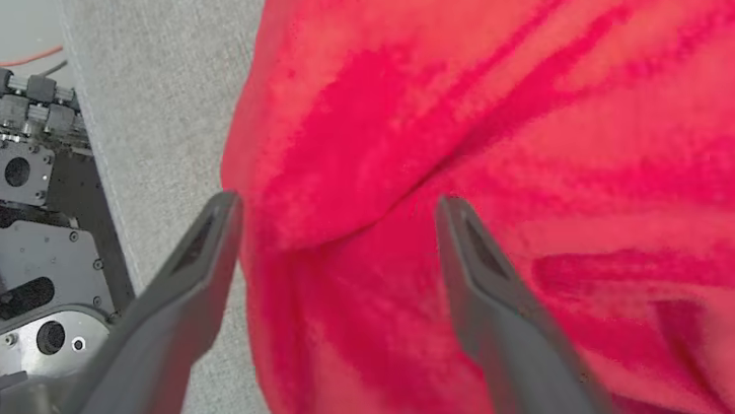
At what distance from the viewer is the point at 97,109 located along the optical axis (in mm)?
169

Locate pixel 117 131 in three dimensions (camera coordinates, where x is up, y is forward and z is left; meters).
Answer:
(0.027, 0.167, 0.089)

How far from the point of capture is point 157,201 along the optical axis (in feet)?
0.53

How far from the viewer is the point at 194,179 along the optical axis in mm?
159

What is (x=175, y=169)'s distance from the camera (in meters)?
0.16

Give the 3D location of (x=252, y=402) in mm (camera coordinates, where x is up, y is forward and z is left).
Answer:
(-60, 156, 35)

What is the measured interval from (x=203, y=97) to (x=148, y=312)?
0.10 meters

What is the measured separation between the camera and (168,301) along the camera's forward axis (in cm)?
7.8

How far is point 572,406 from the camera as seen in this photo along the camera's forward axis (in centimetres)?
6.9

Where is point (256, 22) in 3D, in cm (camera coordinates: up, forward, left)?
(5.9, 15.1, 3.5)

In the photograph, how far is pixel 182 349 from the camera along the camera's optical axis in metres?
0.08

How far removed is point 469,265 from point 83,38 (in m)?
0.16

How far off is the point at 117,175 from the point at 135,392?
0.400 ft

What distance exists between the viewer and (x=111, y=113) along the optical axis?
0.17 meters

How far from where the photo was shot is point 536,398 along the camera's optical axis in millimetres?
71
